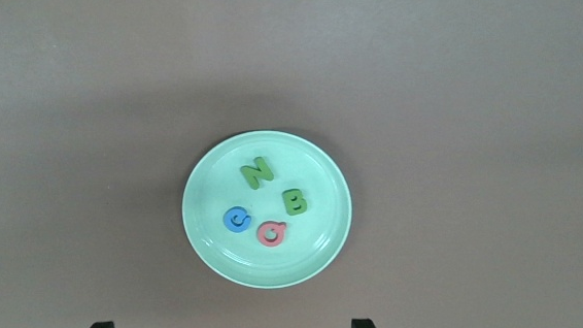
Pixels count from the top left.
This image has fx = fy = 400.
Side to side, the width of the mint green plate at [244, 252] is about 19.8cm.
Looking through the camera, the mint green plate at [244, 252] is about 50.6cm away.
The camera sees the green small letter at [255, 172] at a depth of 47.5cm.
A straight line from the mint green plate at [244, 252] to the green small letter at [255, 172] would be 10.6cm long.
